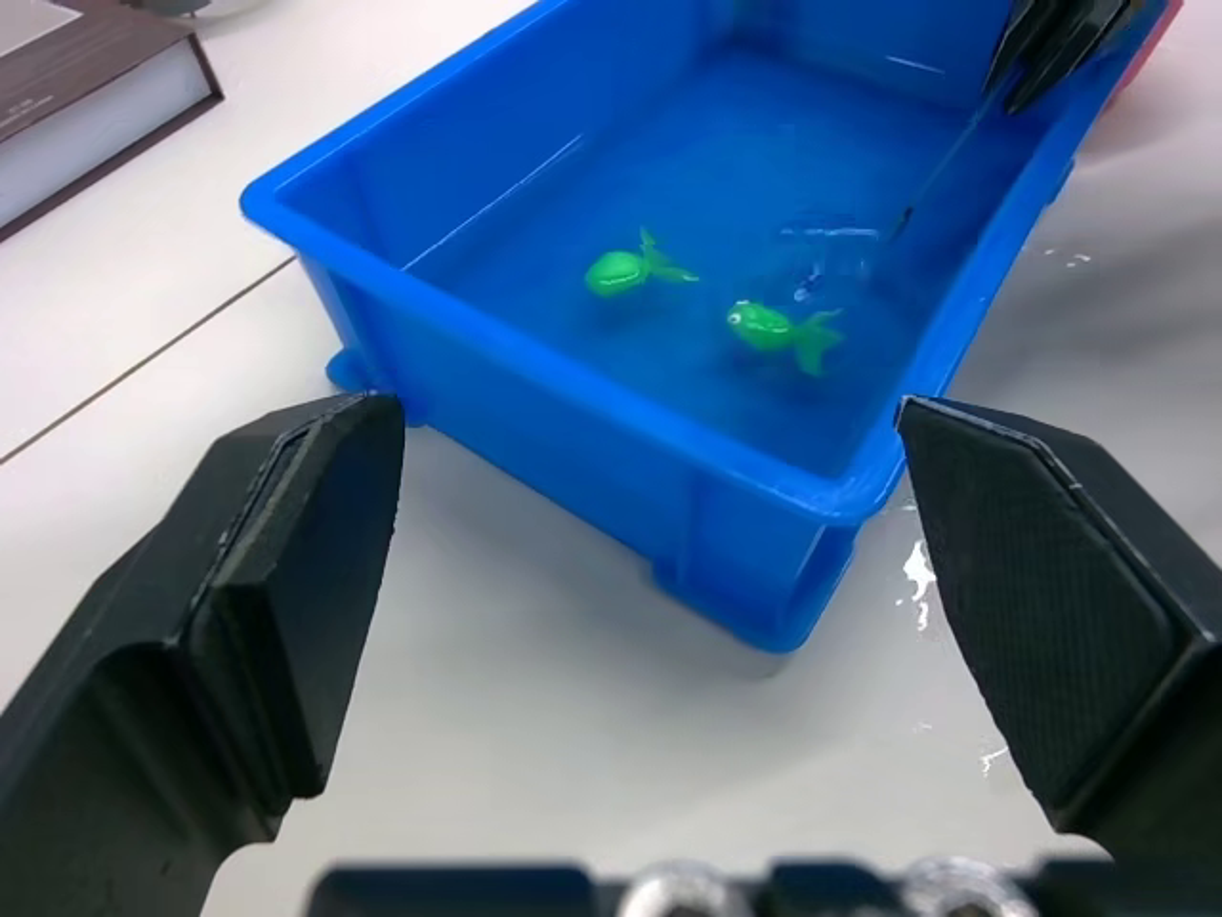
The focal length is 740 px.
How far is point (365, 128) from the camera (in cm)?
23.3
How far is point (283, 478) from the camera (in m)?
0.066
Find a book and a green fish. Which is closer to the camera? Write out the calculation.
Book: pixel (104, 77), depth ~ 36.9 cm
Green fish: pixel (760, 325), depth ~ 24.8 cm
Depths: 24.8 < 36.9
Answer: green fish
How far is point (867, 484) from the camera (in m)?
0.153
